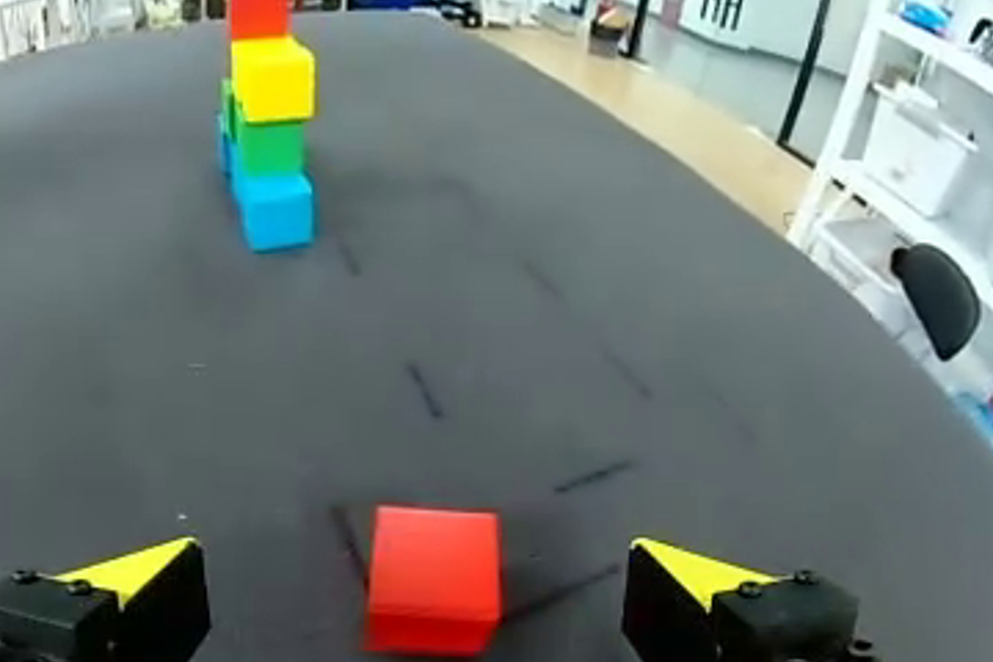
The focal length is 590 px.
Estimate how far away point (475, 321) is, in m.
0.246
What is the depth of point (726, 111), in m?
3.402
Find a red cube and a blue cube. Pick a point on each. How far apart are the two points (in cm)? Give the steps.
Red cube: at (434, 558), depth ~ 12.9 cm
Blue cube: at (274, 205), depth ~ 25.6 cm
Difference in the image plane ~ 13.6 cm
Depth difference = 25.6 - 12.9 = 12.7 cm
Total distance = sqrt(difference in the image plane**2 + depth difference**2) = sqrt(13.6**2 + 12.7**2) = 18.6 cm
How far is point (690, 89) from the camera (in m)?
3.661
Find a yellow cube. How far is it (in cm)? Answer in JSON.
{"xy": [268, 67], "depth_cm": 22.6}
